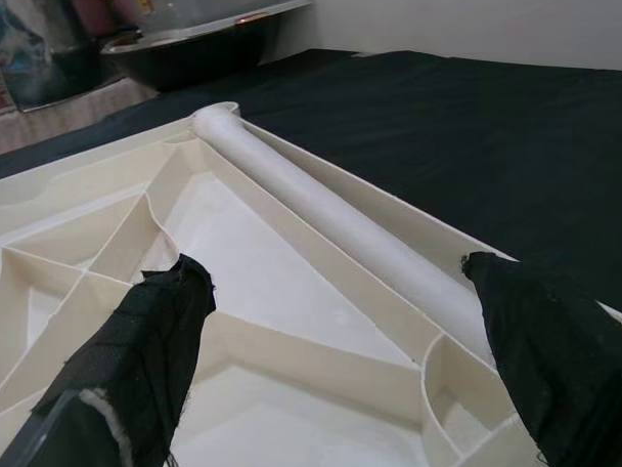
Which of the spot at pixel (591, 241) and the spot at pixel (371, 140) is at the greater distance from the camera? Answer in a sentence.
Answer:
The spot at pixel (371, 140) is more distant.
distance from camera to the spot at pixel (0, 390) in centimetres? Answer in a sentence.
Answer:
The depth is 17 cm.
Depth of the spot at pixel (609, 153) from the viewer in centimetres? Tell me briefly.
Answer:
Depth: 30 cm.
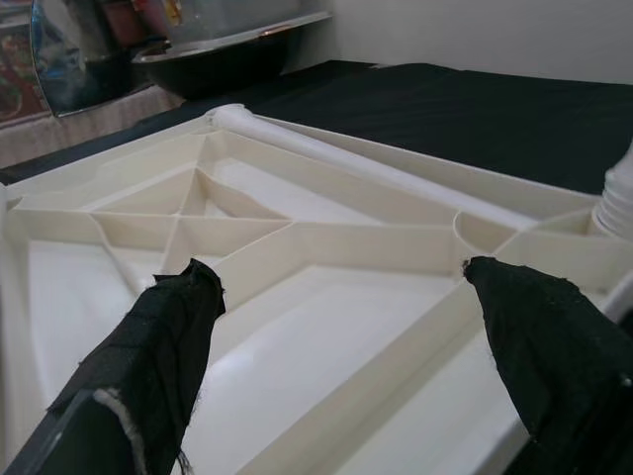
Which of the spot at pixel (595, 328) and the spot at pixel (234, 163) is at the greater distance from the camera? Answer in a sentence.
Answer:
The spot at pixel (234, 163) is more distant.
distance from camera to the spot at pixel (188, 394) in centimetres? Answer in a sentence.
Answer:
The depth is 8 cm.
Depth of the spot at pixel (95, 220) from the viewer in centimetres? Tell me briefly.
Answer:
Depth: 29 cm.
